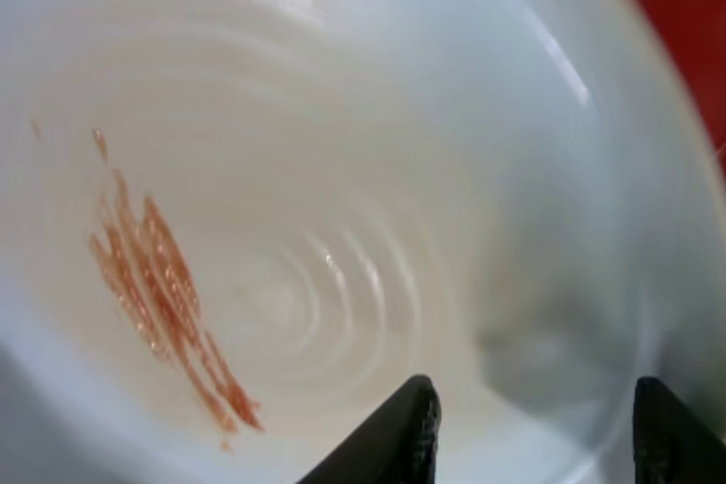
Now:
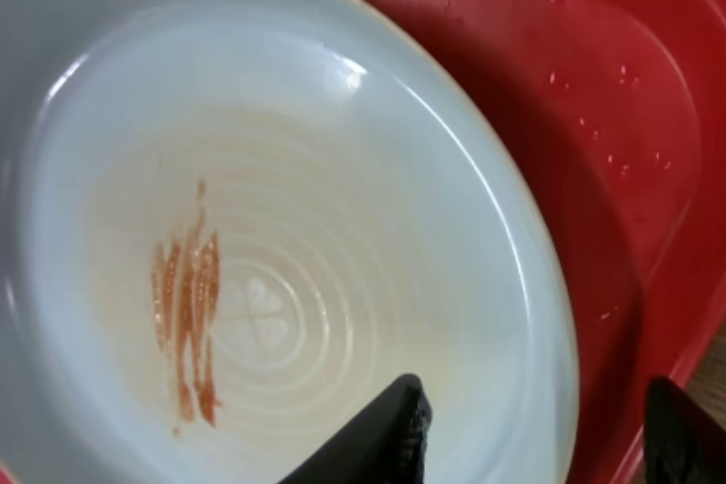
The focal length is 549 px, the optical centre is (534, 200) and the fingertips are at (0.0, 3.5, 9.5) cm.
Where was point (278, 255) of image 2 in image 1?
[246, 210]
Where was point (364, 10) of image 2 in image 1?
out of view
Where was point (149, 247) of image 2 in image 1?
[85, 244]
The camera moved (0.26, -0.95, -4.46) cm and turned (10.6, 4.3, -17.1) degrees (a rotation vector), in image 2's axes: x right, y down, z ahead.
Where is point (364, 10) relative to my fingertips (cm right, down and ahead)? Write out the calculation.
Same point in image 1: out of view, so can't triangulate
Depth ~ 11.5 cm
Right of the camera = (x - centre x) * depth / focal length = (364 - 534) * 11.5 / 549 = -3.6 cm
Down from the camera = (y - centre y) * depth / focal length = (10 - 200) * 11.5 / 549 = -4.0 cm
From the fingertips = (right, down, depth) - fingertips = (-3.6, -4.0, 11.5) - (0.0, 3.5, 9.5) = (-3.6, -7.5, 2.0) cm
Would closing now pinch that exact spot? no
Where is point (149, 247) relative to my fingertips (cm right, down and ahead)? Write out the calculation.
Same point in image 1: (85, 244)
Lens distortion: small
Without the rotation = (85, 244) rotated by (-10.6, -4.3, 17.1) degrees = (-1, 200)
Parallax in x = -1 - 149 = -150 px
Pixels from centre = -1 - 534 = -535 px
Depth = (focal length * move right - pixels from centre * move ahead) / parallax = (549 * 0.26 - (-535) * (-4.46)) / (-150) = (142.74 - 2386.1) / (-150) = -2243.36 / (-150) = 15.0 cm
Right of the camera = (x - centre x) * depth / focal length = (149 - 534) * 15.0 / 549 = -10.5 cm
Down from the camera = (y - centre y) * depth / focal length = (247 - 200) * 15.0 / 549 = 1.3 cm
From the fingertips = (right, down, depth) - fingertips = (-10.5, 1.3, 15.0) - (0.0, 3.5, 9.5) = (-10.5, -2.2, 5.5) cm
Would closing now pinch that exact spot? no
